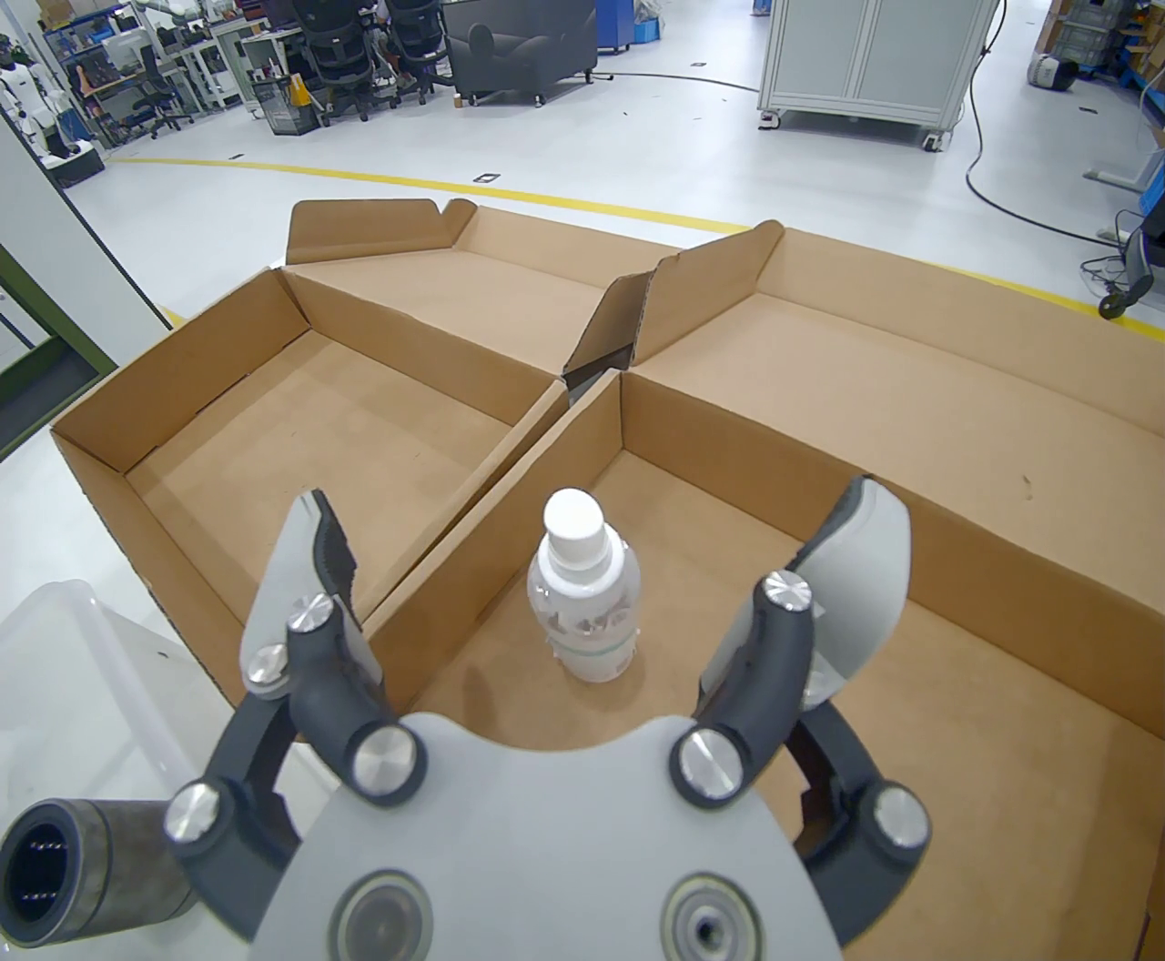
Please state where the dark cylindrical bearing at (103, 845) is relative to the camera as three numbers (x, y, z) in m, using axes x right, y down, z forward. (-0.172, 0.143, 0.145)
